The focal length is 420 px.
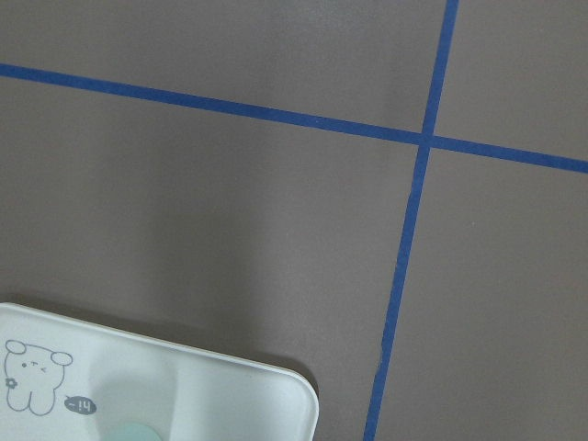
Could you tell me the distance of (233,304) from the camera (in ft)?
1.211

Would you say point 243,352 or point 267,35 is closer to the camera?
point 267,35

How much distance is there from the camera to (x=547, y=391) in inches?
14.75

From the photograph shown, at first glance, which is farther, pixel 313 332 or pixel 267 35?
pixel 313 332

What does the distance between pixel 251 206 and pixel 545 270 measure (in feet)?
0.850

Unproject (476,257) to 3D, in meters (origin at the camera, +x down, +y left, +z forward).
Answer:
(0.033, -0.157, 0.364)

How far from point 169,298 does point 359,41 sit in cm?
27.0

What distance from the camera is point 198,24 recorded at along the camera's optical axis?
34.8 cm

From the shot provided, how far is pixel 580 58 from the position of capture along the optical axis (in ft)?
1.143

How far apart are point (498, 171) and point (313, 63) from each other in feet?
0.589

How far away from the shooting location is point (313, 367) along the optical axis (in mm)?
373

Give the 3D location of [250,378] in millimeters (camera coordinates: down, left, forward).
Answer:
(139, 38, 368)

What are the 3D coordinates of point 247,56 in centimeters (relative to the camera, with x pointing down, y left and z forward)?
(-13.4, 3.8, 35.0)

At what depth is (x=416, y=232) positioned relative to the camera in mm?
363

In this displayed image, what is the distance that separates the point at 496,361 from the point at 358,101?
25.6 cm

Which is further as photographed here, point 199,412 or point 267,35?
point 199,412

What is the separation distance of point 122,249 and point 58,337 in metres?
0.096

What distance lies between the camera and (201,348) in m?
0.372

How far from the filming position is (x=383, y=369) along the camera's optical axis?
1.224 feet

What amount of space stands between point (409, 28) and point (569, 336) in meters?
0.299

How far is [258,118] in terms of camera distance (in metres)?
0.355
